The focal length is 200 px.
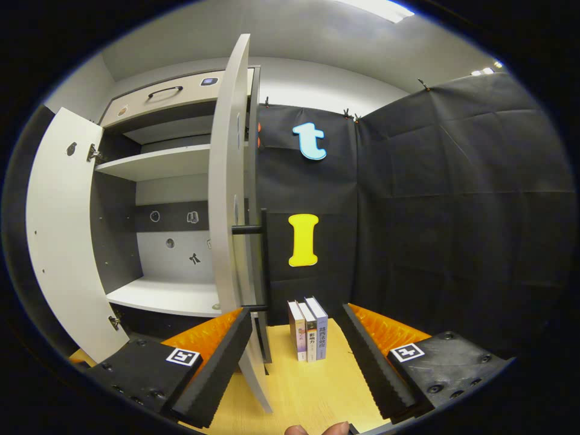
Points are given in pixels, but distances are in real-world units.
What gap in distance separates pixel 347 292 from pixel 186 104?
1329 millimetres

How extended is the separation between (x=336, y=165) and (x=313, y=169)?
0.507ft

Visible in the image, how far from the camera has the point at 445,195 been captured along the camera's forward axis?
601 mm

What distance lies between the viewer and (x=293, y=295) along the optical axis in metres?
1.029

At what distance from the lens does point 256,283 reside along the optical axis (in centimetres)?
38.6

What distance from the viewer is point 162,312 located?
0.388m

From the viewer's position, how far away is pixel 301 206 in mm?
1039

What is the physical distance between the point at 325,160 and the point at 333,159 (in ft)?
0.188

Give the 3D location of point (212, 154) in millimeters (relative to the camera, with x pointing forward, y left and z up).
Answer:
(147, 65, 60)

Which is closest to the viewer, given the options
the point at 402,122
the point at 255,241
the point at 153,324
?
the point at 255,241

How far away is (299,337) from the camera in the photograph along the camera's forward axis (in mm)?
558

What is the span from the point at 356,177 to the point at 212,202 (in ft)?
3.670

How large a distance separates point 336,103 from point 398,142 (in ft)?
2.113

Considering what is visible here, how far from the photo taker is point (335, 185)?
1.089 metres

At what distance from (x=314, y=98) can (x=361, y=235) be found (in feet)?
3.638

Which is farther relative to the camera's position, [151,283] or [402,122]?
[402,122]

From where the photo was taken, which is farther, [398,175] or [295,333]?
[398,175]

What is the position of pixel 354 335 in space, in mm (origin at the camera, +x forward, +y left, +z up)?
(98, -42, -85)

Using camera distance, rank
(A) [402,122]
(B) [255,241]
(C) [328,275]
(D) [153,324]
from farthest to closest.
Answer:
(C) [328,275] → (A) [402,122] → (D) [153,324] → (B) [255,241]

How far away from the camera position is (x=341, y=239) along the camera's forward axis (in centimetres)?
110.0

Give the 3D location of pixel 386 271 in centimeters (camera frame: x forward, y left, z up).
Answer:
(89.8, -51.6, -32.3)

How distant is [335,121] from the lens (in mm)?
1110
